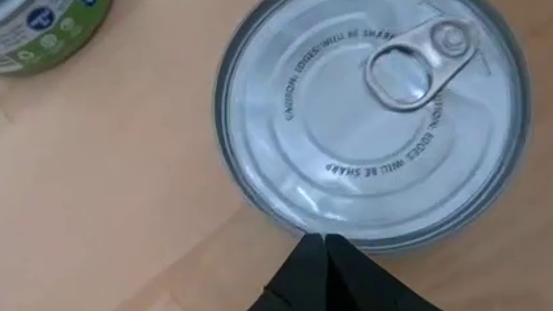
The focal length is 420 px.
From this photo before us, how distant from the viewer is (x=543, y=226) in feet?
0.436

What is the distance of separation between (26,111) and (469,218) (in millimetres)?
170

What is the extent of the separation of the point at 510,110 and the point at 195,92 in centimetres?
10.7

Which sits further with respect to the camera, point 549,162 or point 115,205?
point 115,205

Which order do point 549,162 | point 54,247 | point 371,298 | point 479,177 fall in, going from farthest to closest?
point 54,247
point 549,162
point 479,177
point 371,298

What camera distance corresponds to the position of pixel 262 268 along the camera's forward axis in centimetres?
14.4

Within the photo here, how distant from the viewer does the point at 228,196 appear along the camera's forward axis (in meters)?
0.152

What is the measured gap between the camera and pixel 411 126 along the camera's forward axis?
0.395 feet

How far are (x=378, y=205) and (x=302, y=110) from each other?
0.035 metres

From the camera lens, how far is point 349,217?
4.68 inches

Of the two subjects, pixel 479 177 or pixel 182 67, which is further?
pixel 182 67

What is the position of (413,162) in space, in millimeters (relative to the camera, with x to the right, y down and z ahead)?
(38, 2, 119)

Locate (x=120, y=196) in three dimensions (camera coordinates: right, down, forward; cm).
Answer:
(-5.8, 1.6, 15.9)

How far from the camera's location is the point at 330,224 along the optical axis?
11.9 cm

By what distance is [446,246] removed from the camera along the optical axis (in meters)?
0.136

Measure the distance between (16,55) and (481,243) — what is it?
0.182 meters

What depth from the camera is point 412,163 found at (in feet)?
0.390

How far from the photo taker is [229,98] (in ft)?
0.418

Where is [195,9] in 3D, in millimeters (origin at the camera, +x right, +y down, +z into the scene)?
(-32, -58, 173)

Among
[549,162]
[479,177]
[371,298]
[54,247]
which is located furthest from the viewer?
[54,247]

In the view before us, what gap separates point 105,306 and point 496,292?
133mm

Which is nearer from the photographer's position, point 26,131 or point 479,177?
point 479,177
